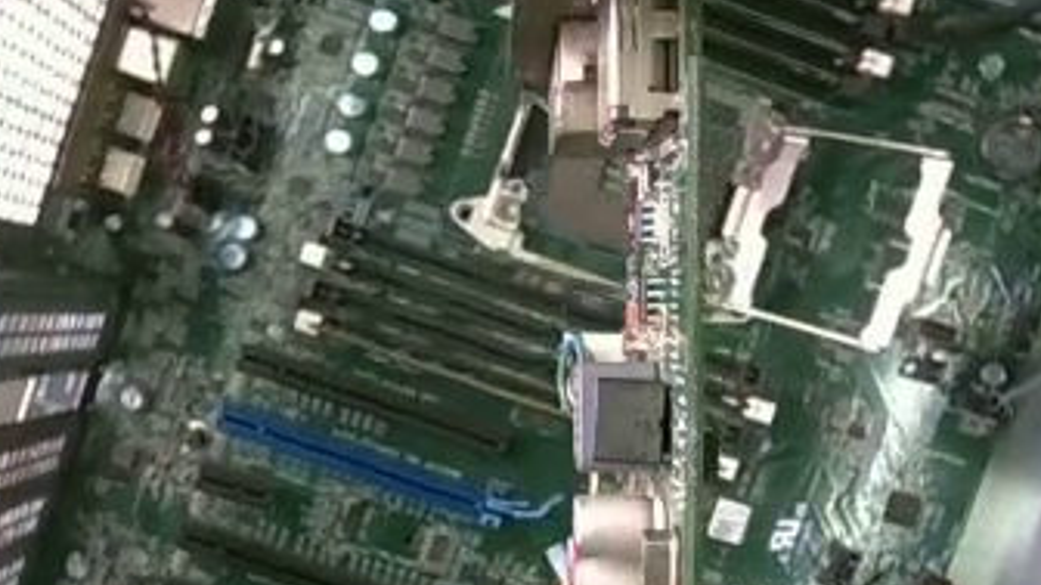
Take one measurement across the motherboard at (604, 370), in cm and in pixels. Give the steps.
True size ≈ 30.6 cm
Endpoints: (63, 195), (977, 491)
Size in the image = √((977 − 63)² + (491 − 195)²) = 961 px
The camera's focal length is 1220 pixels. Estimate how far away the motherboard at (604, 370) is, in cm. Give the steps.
Distance = focal length × true size / size in the image = 1220 × 30.6 / 961 = 38.8 cm
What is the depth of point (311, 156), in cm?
39.3
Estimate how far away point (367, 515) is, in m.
0.40
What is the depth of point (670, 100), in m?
0.12
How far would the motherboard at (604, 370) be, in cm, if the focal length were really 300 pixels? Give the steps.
Distance = focal length × true size / size in the image = 300 × 30.6 / 961 = 9.6 cm
